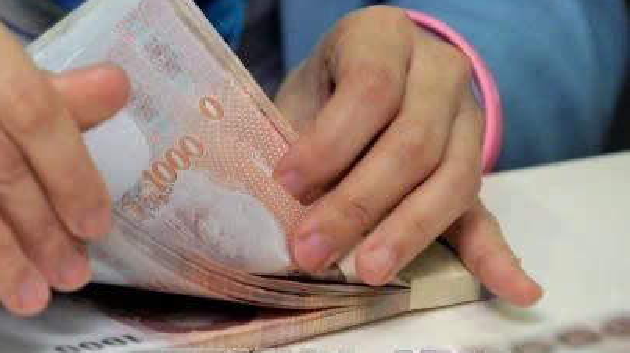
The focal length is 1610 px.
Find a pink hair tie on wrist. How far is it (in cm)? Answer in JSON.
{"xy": [480, 82], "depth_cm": 57.0}
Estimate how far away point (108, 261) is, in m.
0.414
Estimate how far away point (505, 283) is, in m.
0.449
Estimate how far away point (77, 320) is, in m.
0.420
